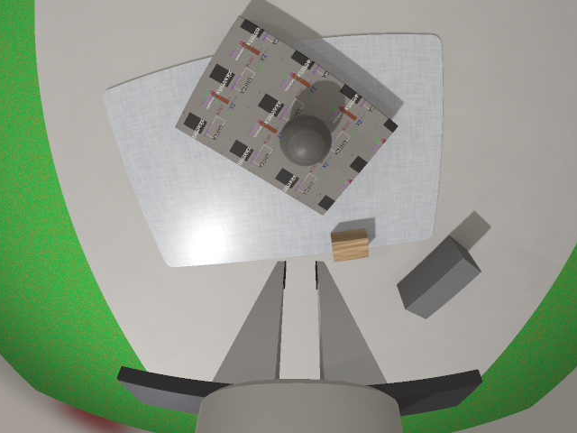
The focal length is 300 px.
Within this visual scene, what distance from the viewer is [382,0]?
0.216m

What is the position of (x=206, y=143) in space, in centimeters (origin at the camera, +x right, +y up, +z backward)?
(-7.9, 7.0, -27.3)

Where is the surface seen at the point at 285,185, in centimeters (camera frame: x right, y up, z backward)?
(-0.3, 3.1, -29.4)

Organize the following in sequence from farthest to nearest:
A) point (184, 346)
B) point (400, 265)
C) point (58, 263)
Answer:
point (58, 263), point (184, 346), point (400, 265)

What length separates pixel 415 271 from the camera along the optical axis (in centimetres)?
37.7

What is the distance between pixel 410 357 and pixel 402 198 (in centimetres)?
37.3

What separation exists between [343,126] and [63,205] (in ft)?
5.213

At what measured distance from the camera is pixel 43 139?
1.062m

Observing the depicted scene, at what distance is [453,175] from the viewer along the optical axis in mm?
308

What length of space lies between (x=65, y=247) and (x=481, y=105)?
6.368 ft

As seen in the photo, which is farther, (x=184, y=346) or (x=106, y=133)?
(x=184, y=346)

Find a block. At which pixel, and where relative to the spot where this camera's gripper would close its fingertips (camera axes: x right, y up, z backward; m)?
[350, 244], offset (0.065, -0.009, -0.189)

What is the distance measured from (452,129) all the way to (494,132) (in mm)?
60

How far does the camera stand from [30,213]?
50.78 inches

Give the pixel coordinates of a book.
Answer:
[269,96]

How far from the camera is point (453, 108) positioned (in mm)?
267

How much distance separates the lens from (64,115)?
0.277m

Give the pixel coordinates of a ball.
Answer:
(306,140)

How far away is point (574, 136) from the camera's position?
263mm

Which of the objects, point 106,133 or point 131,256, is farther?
point 131,256
